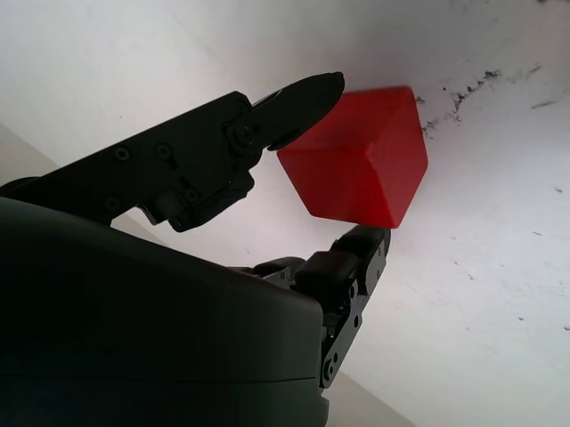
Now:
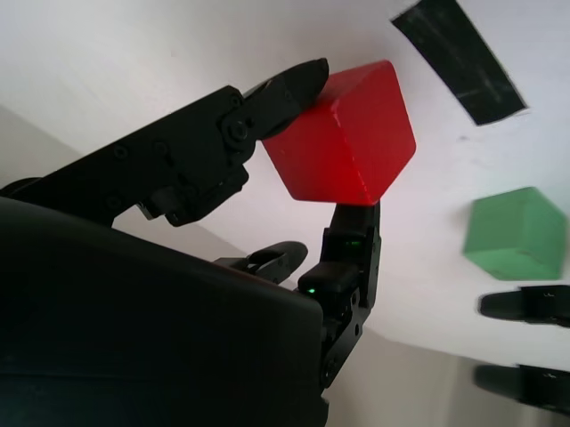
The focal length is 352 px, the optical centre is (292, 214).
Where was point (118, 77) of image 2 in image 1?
[277, 243]
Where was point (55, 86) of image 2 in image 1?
[218, 238]
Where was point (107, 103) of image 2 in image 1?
[260, 256]
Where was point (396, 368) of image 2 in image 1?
out of view
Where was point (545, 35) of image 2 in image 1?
out of view
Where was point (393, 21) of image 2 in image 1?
out of view
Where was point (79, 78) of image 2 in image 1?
[242, 238]
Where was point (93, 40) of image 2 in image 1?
[265, 219]
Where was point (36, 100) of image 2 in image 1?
[198, 242]
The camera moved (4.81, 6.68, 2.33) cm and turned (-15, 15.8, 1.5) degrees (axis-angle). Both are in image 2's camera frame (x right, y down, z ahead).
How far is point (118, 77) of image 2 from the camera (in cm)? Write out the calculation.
Same point in image 1: (277, 243)
Lens distortion: small
Corrected for the turn = (277, 243) rotated by (15, -15.8, -1.5) degrees = (174, 150)
Shift in y = 150 - 77 = 73 px
Pixels from centre = 150 - 214 = -64 px
Depth = (focal length × move down - pixels from centre × move ahead) / shift = (352 × 6.68 - (-64) × 2.33) / 73 = (2351.36 - (-149.12)) / 73 = 2500.48 / 73 = 34.3 cm
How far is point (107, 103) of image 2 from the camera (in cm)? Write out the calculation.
Same point in image 1: (260, 256)
Lens distortion: small
Corrected for the turn = (260, 256) rotated by (15, -15.8, -1.5) degrees = (156, 165)
Shift in y = 165 - 103 = 62 px
Pixels from centre = 165 - 214 = -49 px
Depth = (focal length × move down - pixels from centre × move ahead) / shift = (352 × 6.68 - (-49) × 2.33) / 62 = (2351.36 - (-114.17)) / 62 = 2465.53 / 62 = 39.8 cm
